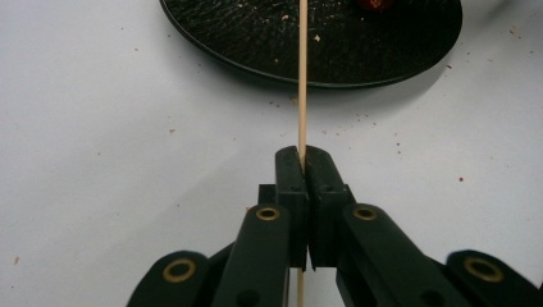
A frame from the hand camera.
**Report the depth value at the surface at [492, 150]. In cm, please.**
roughly 15.9 centimetres

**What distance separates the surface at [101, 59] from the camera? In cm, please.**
roughly 17.2 centimetres

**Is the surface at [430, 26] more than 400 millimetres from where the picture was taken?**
no

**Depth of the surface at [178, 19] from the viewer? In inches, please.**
roughly 6.3 inches

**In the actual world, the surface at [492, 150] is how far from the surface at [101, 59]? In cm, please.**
roughly 24.0 centimetres

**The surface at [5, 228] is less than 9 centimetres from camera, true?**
no

